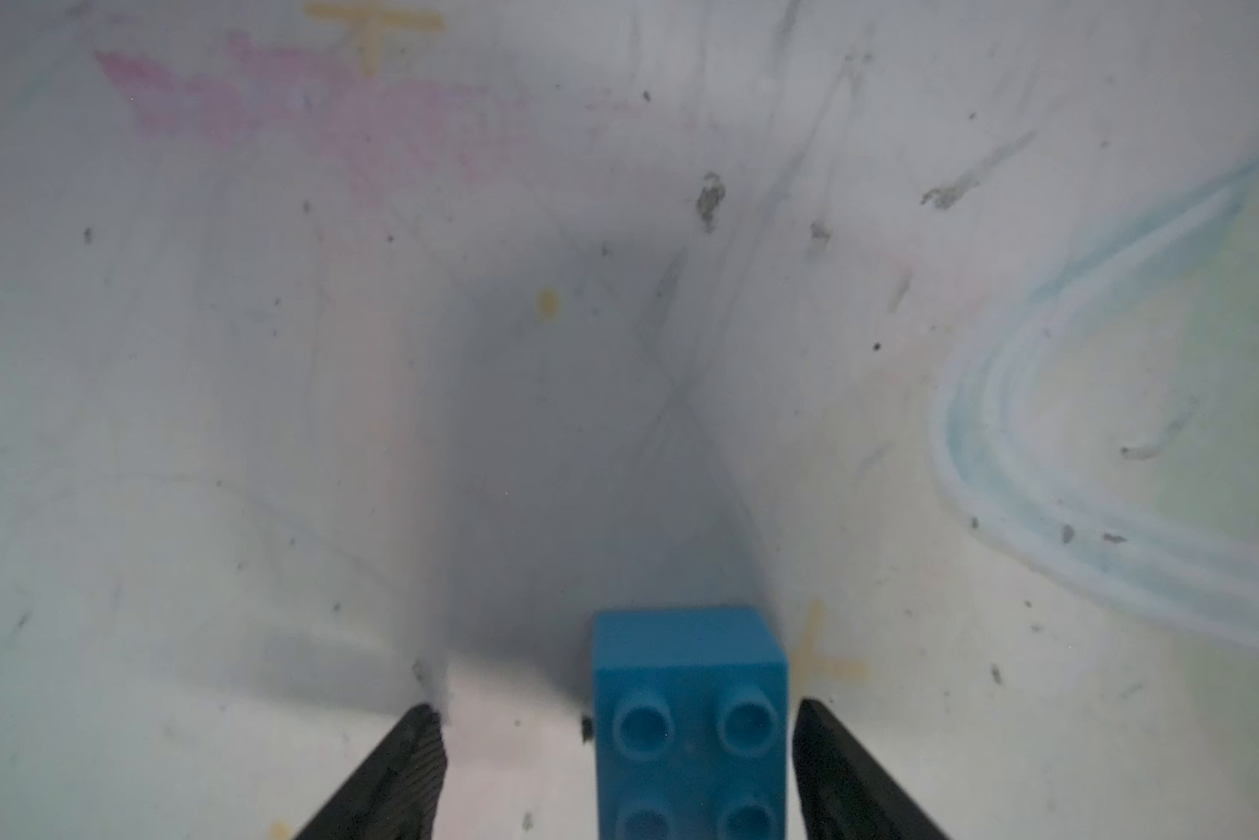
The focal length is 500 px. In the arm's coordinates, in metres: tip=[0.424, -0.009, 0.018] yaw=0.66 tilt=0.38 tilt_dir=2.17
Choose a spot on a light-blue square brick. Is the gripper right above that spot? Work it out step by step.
Light-blue square brick: at (690, 719)
Where the gripper would land: (616, 708)
Error right in the picture ≈ 0.011 m
Error up in the picture ≈ 0.005 m, after correcting for the viewing angle (in raw pixels, the point is below the landing spot)
Picture right, in the arm's axes = (cos(yaw), sin(yaw)) = (cos(0.66), sin(0.66)) = (0.790, 0.613)
Picture up, in the arm's axes = (-sin(yaw), cos(yaw)) = (-0.613, 0.790)
Move = error right × picture right + error up × picture up = 0.011 × (0.790, 0.613) + 0.005 × (-0.613, 0.790) = (0.006, 0.011) m
New position = tip + move = (0.424, -0.009) + (0.006, 0.011) = (0.430, 0.002) m
Distance to move = √(0.006² + 0.011²) = 0.013 m
Lined up (within 0.02 m)? 0.013 < 0.02, so yes
